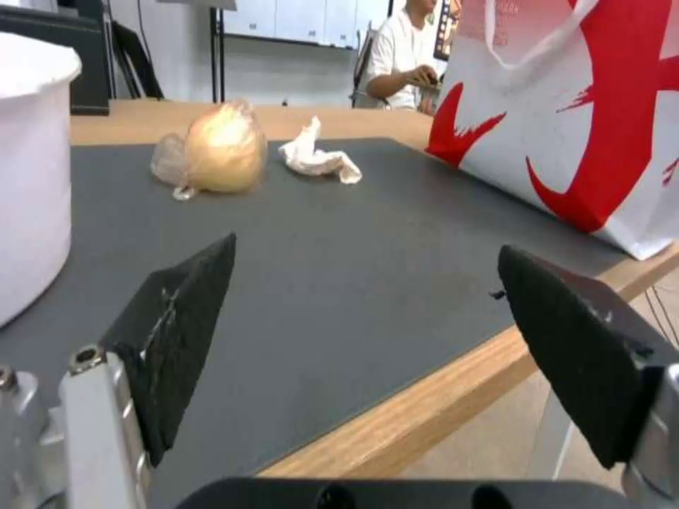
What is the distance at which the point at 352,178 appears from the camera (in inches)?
16.29

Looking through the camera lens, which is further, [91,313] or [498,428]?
[498,428]

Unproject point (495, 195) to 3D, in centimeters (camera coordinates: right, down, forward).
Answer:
(21.4, -6.2, 46.7)

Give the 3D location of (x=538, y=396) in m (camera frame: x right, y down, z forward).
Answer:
(0.825, 0.437, 1.404)

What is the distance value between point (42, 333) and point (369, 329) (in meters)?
0.178

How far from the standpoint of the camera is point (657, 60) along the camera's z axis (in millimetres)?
310

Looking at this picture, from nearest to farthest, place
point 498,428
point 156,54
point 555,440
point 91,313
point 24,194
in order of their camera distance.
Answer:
point 24,194
point 91,313
point 555,440
point 498,428
point 156,54

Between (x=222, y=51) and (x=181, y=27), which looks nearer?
(x=222, y=51)

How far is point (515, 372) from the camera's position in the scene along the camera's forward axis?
218 millimetres

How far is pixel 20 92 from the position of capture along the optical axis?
0.469 ft

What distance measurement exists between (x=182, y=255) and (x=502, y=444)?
1277mm

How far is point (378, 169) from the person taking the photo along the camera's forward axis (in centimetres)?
48.4

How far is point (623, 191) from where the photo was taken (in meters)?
0.349

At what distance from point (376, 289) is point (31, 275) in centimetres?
20.3

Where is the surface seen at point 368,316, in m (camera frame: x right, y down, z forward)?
(0.019, 0.030, 0.226)

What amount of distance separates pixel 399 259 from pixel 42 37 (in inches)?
20.52

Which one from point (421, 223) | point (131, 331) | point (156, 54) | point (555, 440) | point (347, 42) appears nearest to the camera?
point (131, 331)

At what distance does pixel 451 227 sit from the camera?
14.12 inches

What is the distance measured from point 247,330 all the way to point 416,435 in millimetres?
103

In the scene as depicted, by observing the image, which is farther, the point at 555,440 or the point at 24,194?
the point at 555,440

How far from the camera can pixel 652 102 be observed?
1.049ft

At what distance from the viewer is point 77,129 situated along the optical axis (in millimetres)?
453

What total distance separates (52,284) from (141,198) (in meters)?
0.116
